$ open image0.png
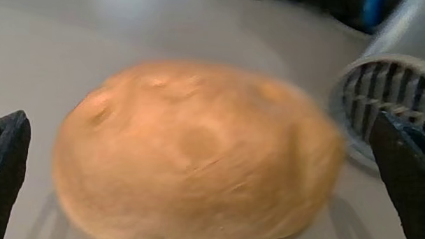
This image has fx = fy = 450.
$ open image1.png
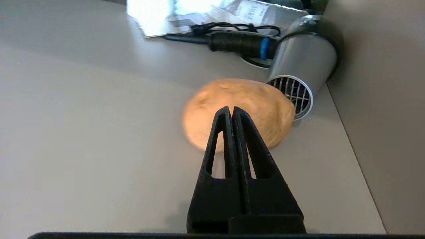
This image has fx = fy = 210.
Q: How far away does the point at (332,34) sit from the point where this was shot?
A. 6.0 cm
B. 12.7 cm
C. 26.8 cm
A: C
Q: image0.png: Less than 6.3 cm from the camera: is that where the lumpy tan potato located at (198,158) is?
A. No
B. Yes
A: A
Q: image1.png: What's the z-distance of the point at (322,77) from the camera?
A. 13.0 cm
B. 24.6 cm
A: B
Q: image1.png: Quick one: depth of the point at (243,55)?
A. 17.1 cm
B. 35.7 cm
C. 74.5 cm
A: B
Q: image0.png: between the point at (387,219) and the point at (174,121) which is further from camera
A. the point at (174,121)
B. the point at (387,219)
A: B
